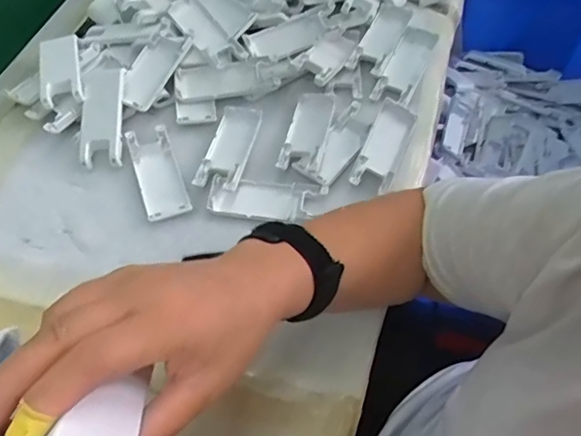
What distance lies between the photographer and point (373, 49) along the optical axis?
552 mm

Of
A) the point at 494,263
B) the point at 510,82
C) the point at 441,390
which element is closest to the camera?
the point at 494,263

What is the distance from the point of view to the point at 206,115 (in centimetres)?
51.7

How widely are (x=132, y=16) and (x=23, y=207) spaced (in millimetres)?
234

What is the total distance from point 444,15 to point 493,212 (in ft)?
1.186

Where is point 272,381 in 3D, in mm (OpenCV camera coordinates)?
(-14, 123, 398)

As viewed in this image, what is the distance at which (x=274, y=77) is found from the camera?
0.520 metres

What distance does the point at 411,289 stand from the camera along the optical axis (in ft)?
1.292

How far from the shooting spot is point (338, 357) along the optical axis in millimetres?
404

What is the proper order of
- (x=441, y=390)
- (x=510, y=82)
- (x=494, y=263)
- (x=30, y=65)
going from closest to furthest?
(x=494, y=263), (x=441, y=390), (x=30, y=65), (x=510, y=82)

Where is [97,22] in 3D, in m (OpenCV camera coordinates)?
(-0.214, -0.216, 0.587)

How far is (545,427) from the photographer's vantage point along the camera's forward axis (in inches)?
10.40

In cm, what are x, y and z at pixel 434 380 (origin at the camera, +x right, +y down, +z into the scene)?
(14.1, 15.8, 51.6)

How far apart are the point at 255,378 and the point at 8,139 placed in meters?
0.327

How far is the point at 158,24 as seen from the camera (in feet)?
1.758

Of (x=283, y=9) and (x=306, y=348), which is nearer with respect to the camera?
(x=306, y=348)

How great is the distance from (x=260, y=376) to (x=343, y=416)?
6.9cm

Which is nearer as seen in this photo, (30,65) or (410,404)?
(410,404)

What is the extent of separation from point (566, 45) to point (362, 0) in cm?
39.6

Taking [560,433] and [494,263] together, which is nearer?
[560,433]

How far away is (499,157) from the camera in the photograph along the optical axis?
2.557ft

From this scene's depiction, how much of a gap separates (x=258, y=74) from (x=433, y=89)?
0.201 m

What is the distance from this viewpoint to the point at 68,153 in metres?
0.505
